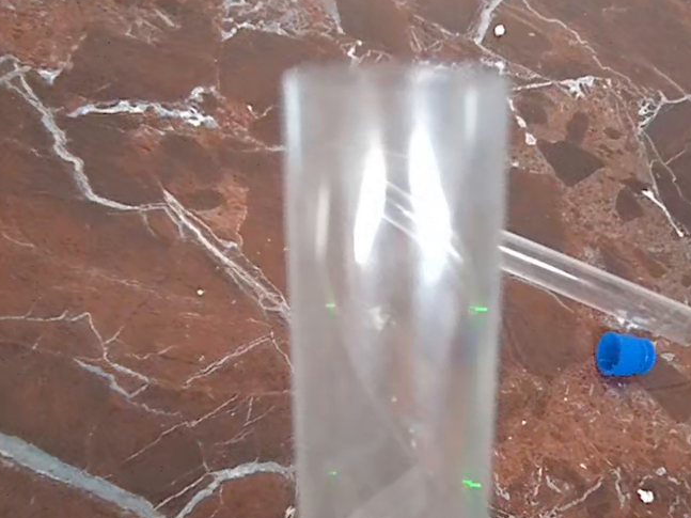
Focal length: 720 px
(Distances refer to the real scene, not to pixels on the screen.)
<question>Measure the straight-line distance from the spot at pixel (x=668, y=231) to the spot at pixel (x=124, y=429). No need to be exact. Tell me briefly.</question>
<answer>roughly 248 mm</answer>
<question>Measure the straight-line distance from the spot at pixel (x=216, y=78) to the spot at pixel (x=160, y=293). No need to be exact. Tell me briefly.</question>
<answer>roughly 98 mm</answer>
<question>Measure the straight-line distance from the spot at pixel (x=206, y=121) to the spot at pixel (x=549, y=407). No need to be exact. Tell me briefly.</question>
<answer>roughly 174 mm</answer>
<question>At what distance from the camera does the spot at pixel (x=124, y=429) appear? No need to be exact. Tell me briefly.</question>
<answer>239 mm.</answer>
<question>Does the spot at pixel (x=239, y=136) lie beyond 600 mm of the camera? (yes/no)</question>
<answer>No.</answer>
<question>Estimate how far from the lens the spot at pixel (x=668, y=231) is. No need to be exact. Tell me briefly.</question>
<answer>Close to 329 mm.</answer>
